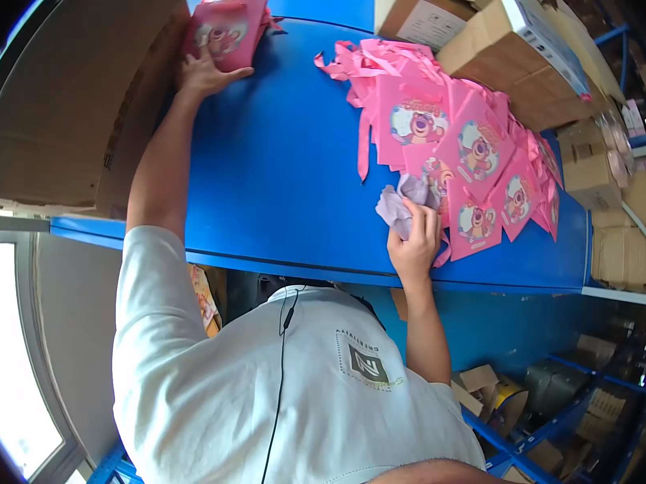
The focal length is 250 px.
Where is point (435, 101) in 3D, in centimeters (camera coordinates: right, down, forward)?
(20.7, -26.3, 37.2)

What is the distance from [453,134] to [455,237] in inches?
8.06

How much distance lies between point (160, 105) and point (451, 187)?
623mm

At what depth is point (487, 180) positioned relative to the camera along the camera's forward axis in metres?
0.421

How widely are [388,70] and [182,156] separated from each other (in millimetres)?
371

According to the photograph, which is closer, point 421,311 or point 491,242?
point 421,311

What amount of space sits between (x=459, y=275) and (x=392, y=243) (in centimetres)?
21.4

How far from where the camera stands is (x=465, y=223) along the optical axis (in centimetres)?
45.0

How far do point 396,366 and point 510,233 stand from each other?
0.453 metres

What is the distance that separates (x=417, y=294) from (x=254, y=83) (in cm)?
50.5

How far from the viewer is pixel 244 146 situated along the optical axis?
0.409 meters

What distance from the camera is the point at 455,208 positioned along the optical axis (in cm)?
43.5

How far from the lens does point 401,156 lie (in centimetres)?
40.7

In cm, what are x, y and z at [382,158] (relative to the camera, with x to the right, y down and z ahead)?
(10.3, -14.7, 41.0)

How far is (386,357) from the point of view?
0.314 metres

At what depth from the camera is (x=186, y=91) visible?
297mm

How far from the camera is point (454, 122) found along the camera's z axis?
362 millimetres

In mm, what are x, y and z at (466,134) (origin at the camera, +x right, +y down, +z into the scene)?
(264, -201, 371)

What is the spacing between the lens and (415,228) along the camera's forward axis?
0.372m
